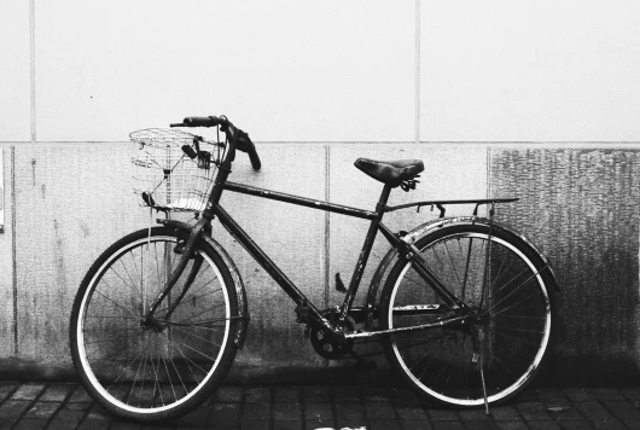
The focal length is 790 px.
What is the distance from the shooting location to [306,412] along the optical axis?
433cm

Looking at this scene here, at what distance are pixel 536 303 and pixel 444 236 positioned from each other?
86cm

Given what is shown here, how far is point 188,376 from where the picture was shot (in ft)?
15.6

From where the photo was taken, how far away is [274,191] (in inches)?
177

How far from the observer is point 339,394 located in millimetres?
4623

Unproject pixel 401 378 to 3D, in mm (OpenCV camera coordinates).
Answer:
(442, 889, 4339)

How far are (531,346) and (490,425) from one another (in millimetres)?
805

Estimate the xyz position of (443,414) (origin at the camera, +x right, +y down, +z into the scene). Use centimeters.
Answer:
(67, 108, 433)

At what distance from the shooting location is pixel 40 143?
473 centimetres

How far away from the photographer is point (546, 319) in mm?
4458

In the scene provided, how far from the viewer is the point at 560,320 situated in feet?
15.8

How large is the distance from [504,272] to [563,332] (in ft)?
1.74

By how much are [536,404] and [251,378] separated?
5.43 feet

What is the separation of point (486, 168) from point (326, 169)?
951 millimetres

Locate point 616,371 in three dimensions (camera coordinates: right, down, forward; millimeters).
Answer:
(1785, 941, 4839)

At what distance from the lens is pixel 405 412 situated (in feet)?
14.2

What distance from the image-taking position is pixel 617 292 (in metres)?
4.82

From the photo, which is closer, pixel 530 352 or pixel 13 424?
pixel 13 424

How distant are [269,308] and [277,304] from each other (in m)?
0.05
